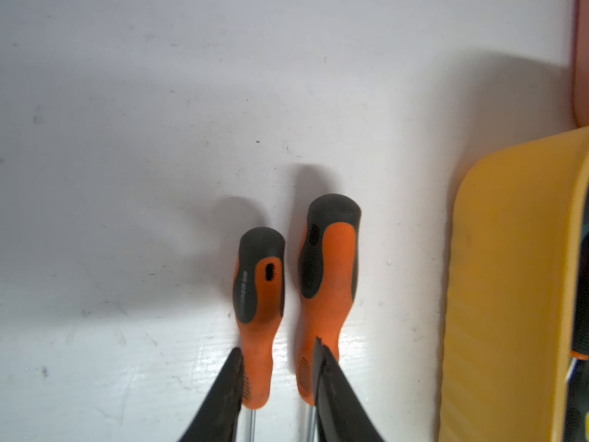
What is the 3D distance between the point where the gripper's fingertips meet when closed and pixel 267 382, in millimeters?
38

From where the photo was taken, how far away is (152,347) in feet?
0.386

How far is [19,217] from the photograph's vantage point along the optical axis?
3.82 inches

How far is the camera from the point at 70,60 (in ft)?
0.324

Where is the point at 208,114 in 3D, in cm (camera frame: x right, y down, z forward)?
(-4.2, -4.9, 11.8)

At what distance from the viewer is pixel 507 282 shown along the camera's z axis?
12.9 centimetres

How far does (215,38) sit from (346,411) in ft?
0.484

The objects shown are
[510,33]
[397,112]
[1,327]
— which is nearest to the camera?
[1,327]

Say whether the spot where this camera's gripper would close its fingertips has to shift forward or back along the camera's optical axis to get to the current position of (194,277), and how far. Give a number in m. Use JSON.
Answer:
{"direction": "forward", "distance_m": 0.026}

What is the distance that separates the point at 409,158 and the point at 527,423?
0.426ft

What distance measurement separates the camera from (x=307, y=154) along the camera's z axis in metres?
0.135

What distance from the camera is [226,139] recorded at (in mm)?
121

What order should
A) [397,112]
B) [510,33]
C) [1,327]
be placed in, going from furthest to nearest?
[510,33]
[397,112]
[1,327]

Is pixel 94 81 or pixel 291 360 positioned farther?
pixel 291 360

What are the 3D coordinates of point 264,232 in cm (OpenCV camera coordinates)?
(-1.4, 0.5, 11.2)

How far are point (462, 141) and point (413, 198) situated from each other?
0.051 m

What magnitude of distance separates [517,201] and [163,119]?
0.172 m

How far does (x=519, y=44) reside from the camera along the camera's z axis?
17.7cm

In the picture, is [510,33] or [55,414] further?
[510,33]

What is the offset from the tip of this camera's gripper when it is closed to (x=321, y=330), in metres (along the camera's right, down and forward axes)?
(0.019, 0.001, 0.027)

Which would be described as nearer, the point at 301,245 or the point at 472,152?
the point at 301,245

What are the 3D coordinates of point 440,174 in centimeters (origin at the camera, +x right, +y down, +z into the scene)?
(9.2, -2.8, 16.3)

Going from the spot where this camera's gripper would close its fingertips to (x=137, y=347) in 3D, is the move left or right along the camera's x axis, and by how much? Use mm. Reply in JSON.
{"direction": "left", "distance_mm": 70}

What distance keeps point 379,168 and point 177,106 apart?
113 mm

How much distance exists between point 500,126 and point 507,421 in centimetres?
16.3

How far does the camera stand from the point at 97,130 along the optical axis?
0.104 m

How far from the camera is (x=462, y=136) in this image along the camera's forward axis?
167 millimetres
